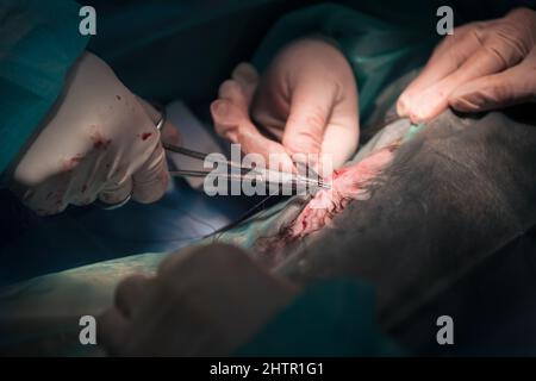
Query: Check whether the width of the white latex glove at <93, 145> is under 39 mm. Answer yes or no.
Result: No.
